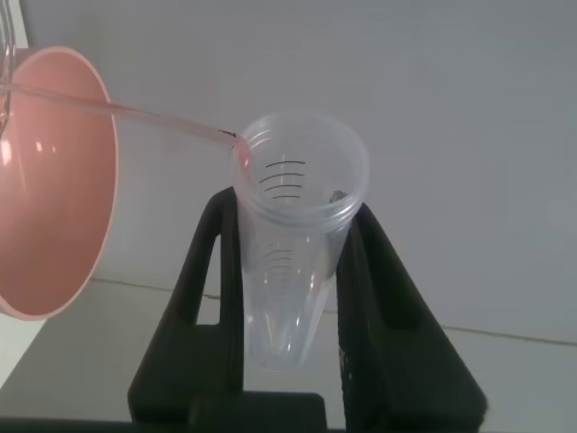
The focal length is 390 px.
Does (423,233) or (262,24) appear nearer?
(262,24)

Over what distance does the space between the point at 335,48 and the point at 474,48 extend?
0.308 feet

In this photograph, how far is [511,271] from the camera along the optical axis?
400mm

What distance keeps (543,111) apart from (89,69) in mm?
318

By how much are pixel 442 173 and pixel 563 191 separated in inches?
4.11

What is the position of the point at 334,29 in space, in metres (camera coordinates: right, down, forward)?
(0.031, -0.127, 0.269)

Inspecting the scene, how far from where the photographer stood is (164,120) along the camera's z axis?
305mm

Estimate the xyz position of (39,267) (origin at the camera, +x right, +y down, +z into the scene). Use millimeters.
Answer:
(-159, 33, 234)

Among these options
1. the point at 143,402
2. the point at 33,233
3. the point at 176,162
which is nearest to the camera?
the point at 143,402

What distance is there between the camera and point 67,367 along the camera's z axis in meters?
0.334

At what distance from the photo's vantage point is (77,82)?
0.224 meters

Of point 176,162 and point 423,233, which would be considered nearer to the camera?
point 176,162

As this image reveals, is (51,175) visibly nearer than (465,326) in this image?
Yes

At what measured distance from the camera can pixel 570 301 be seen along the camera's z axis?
426mm

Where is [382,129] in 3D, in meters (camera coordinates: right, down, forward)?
(0.073, -0.068, 0.312)

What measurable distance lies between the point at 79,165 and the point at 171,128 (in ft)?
0.257

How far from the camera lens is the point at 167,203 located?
0.351m

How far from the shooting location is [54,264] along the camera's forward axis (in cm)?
24.2

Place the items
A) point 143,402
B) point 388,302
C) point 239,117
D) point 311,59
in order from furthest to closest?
point 239,117 > point 311,59 > point 388,302 > point 143,402

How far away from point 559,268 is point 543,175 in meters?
0.117

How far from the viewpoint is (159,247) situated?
380mm

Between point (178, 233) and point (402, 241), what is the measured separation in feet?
0.698

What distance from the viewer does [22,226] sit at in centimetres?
23.8
